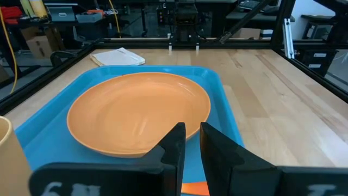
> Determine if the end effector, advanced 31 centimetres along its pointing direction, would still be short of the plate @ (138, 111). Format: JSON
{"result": false}
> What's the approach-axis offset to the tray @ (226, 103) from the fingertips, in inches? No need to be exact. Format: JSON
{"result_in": 9}
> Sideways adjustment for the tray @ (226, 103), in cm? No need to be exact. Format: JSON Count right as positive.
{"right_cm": 9}
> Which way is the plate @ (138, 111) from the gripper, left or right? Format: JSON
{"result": "left"}
